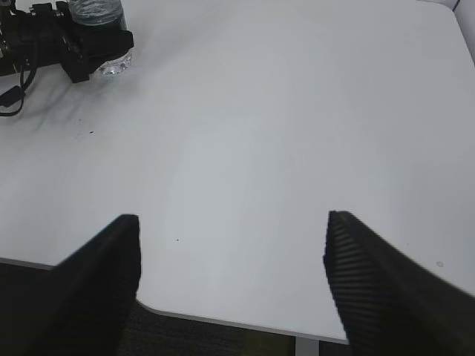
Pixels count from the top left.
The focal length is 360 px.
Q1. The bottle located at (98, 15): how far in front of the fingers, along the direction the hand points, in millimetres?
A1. 371 mm

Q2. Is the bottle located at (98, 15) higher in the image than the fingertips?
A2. Yes

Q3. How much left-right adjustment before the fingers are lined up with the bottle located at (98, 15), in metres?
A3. Left: 0.154 m

